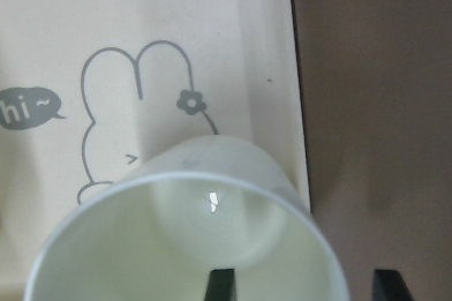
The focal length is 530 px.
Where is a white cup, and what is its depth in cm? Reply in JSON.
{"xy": [120, 276], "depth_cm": 17.5}
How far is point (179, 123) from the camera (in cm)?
20.2
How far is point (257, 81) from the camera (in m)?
0.198
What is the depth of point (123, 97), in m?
0.200
